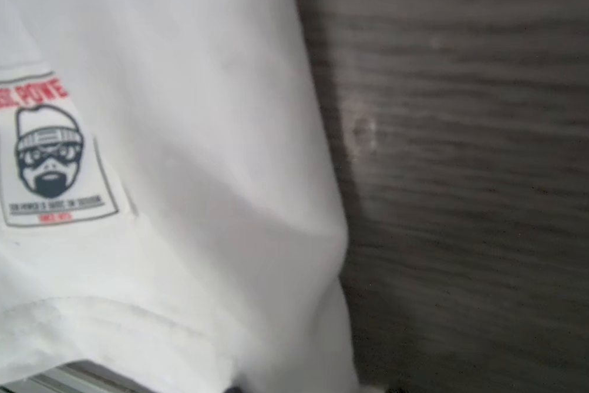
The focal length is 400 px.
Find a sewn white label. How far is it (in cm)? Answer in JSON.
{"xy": [53, 185], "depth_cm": 8.7}
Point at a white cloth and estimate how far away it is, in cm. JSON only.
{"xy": [57, 126], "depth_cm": 8.1}
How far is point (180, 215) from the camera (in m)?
0.07
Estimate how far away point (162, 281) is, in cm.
9.3
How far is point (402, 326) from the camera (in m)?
0.09
